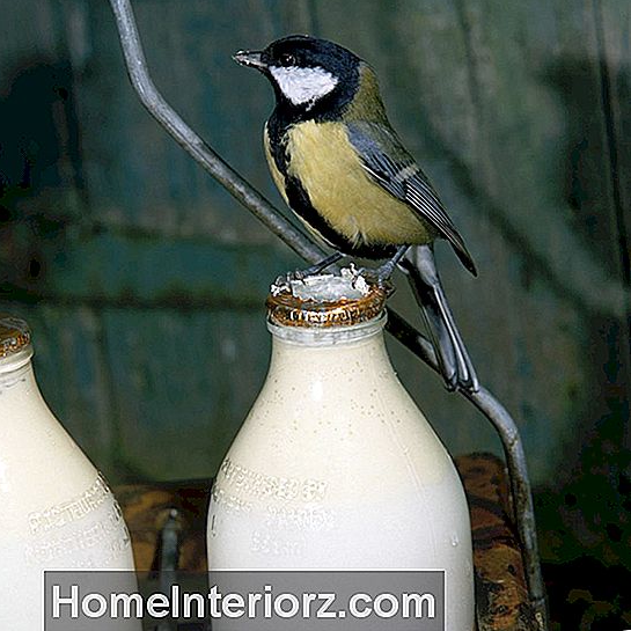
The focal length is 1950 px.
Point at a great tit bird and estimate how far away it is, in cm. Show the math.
Pixel: (356, 178)
Opposite edges: (276, 43), (474, 387)
Span in pixels = sqrt((474 - 276)^2 + (387 - 43)^2) = 397 px
Real span: about 12.8 cm
Distance = focal length * real span / span in pixels = 1950 * 12.8 / 397 = 62.9 cm
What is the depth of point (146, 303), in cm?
87.8
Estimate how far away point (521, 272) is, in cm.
87.1
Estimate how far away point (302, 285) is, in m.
0.59
